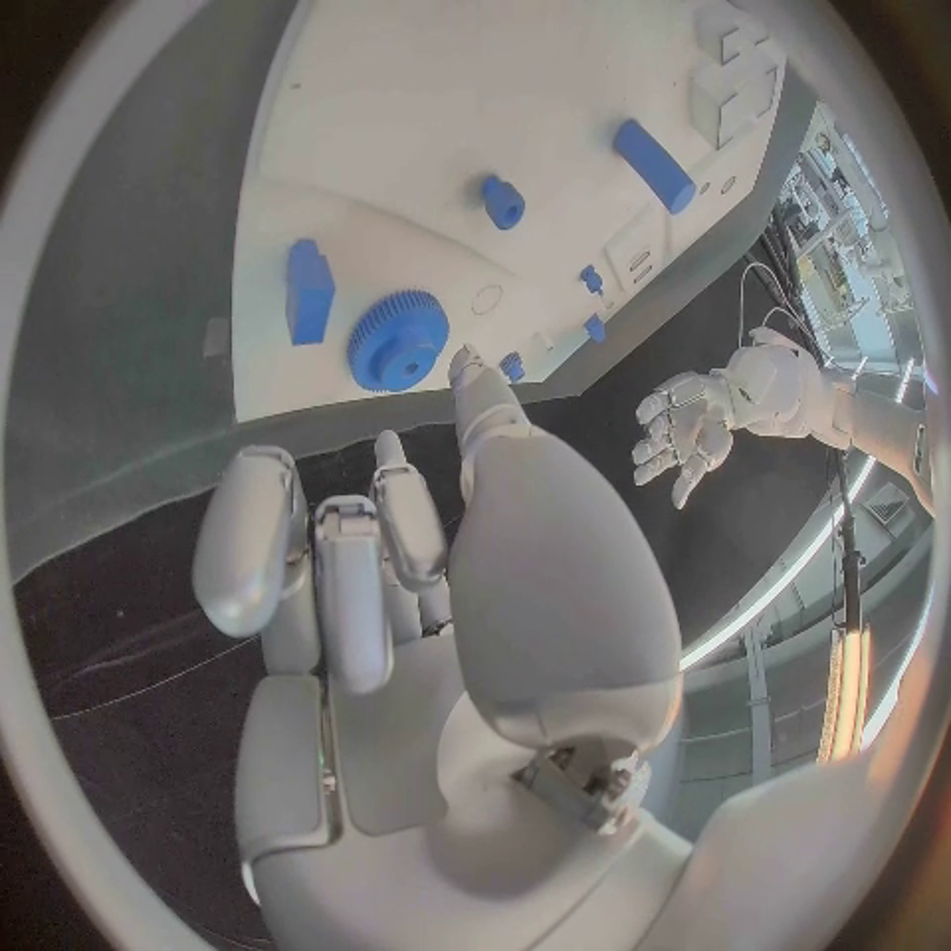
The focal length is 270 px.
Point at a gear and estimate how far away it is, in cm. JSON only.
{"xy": [397, 339], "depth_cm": 12.7}
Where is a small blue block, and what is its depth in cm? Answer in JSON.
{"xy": [310, 290], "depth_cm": 6.8}
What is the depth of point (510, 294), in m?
0.171
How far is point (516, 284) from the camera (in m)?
0.164
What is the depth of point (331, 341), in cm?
12.3
